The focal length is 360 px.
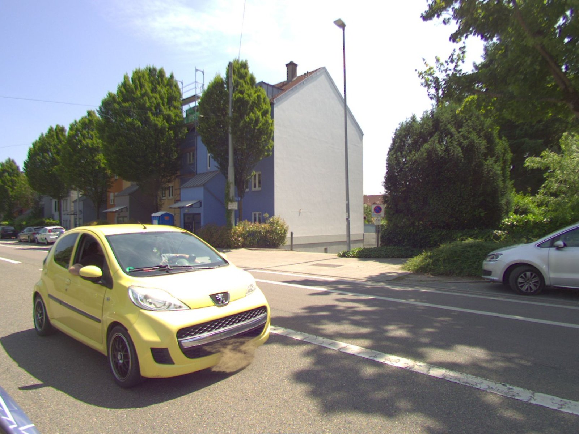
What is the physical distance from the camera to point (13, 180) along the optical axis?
53526mm

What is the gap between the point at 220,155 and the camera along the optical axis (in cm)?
2180

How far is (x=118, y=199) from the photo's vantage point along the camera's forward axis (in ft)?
110

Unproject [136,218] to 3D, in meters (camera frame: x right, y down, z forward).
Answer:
(-13.84, 0.14, 32.47)

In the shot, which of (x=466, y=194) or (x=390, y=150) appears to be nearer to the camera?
(x=466, y=194)

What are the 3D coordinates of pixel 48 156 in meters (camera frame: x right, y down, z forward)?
(-27.55, -6.77, 40.85)

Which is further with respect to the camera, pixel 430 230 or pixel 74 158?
pixel 74 158

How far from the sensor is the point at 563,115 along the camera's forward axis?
1141 centimetres

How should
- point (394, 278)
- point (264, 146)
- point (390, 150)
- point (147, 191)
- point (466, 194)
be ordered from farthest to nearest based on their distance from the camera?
1. point (147, 191)
2. point (264, 146)
3. point (390, 150)
4. point (466, 194)
5. point (394, 278)

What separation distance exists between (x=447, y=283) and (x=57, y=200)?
151 ft

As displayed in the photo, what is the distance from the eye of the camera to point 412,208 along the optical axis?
51.3 ft

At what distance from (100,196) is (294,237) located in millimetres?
22424

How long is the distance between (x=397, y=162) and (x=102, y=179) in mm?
29767

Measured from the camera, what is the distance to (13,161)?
55.0 meters

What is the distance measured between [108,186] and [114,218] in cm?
471

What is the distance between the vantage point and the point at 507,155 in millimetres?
15469

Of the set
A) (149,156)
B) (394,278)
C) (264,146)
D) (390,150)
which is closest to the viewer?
(394,278)

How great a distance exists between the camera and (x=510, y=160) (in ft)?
50.5

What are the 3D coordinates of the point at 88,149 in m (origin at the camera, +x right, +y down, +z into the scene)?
(-19.05, -6.22, 33.89)

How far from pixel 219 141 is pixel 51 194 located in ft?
104

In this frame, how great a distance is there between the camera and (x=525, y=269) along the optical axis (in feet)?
25.3

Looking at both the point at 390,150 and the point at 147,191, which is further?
the point at 147,191

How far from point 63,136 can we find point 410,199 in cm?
4186
